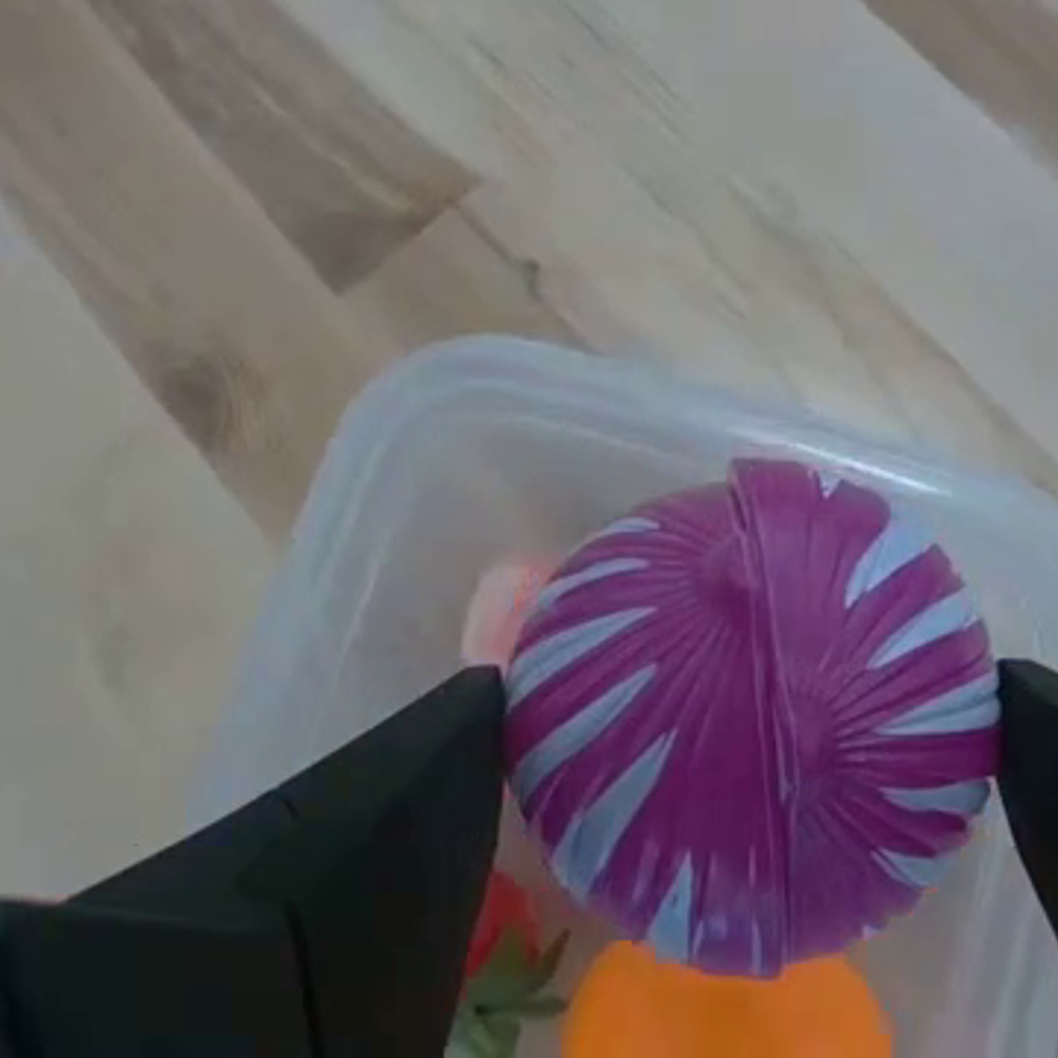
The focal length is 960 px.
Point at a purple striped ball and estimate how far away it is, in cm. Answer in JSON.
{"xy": [750, 680], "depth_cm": 9.1}
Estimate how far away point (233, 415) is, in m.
0.204
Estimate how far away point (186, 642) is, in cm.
19.5
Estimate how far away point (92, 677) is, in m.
0.195
